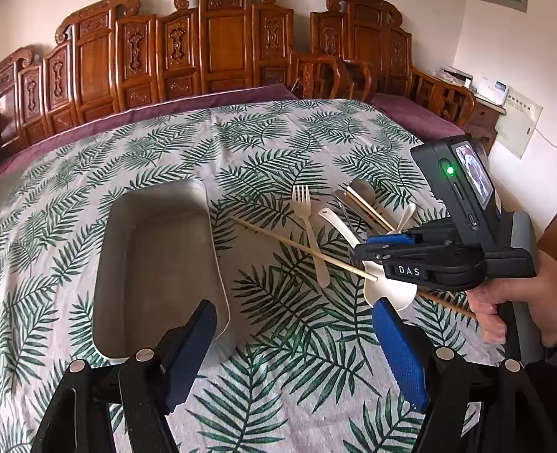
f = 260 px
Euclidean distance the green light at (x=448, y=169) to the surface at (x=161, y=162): 18 inches
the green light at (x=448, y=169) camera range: 5 inches
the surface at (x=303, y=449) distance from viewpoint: 6 inches
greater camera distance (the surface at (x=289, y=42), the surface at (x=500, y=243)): The surface at (x=289, y=42)
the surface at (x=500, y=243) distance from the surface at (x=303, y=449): 8 inches
